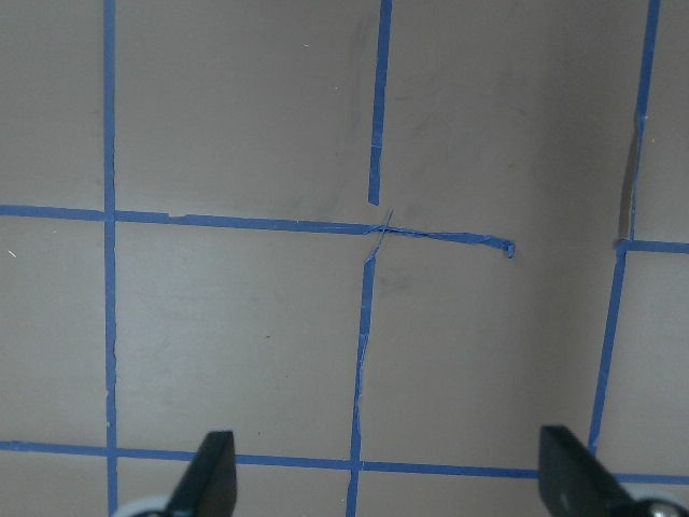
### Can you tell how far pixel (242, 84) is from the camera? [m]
Approximately 0.45 meters.

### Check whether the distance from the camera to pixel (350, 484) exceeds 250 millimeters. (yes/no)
Yes

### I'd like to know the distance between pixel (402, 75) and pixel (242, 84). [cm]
It's about 14 centimeters.

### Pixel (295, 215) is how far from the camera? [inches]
Estimated at 18 inches.

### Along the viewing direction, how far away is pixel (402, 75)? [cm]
I'd estimate 45 centimeters.

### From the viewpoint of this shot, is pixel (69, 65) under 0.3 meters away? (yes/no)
No

